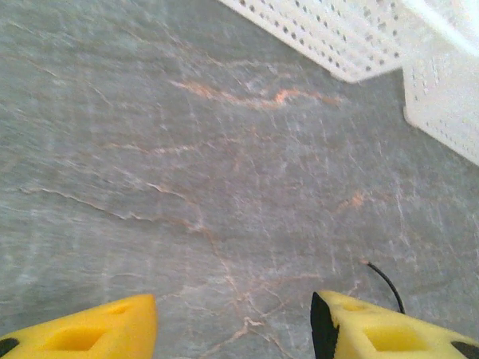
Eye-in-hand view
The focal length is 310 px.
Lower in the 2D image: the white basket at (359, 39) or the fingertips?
In the 2D image, the fingertips appear lower than the white basket at (359, 39).

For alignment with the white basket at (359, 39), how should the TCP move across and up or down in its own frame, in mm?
You'd move 101mm right and 74mm up.

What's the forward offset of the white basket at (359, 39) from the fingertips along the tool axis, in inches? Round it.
8in or so.

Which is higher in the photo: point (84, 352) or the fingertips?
In the photo, the fingertips appear higher than point (84, 352).

